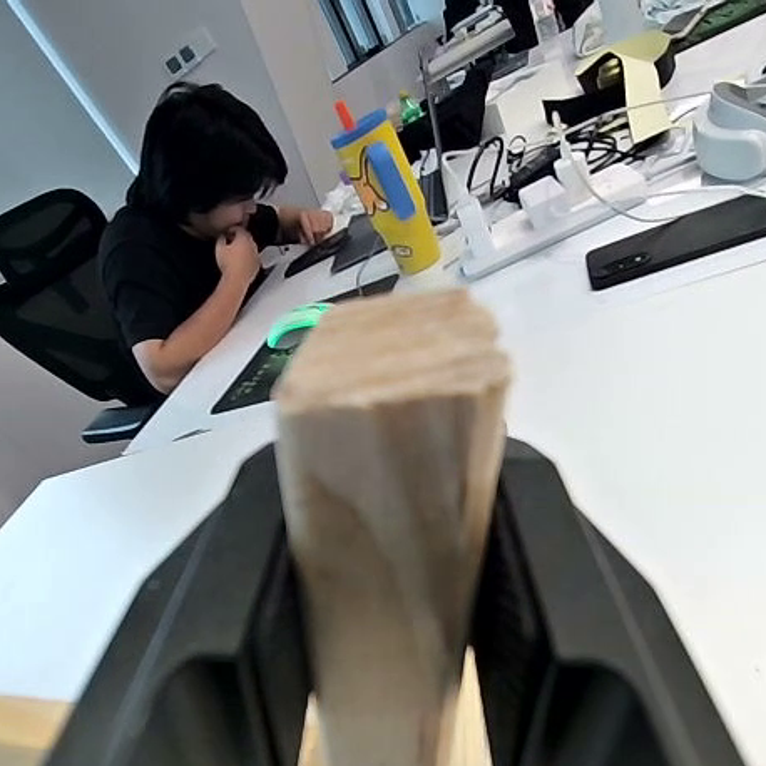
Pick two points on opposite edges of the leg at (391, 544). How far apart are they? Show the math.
Real size ≈ 2.4 cm
Edge pixels: (290, 544), (484, 544)
Size in pixels = 484 − 290 = 194 px
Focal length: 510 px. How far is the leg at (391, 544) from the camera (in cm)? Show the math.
Distance = focal length × real size / size in pixels = 510 × 2.4 / 194 = 6.3 cm
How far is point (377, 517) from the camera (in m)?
0.062
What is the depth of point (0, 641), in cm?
52.1
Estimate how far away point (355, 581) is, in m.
0.065
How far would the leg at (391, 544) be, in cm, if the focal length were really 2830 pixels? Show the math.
Distance = focal length × real size / size in pixels = 2830 × 2.4 / 194 = 35.0 cm
